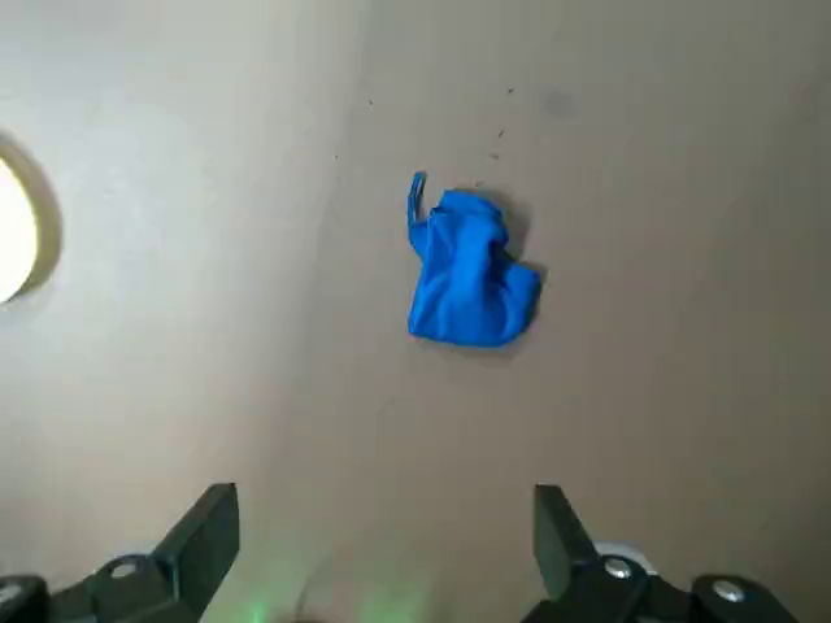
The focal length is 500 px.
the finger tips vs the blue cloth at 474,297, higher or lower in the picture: lower
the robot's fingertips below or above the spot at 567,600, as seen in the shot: above
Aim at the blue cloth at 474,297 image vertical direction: up
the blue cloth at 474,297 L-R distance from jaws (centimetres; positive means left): -6.0
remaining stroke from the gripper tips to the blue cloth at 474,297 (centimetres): 31.2
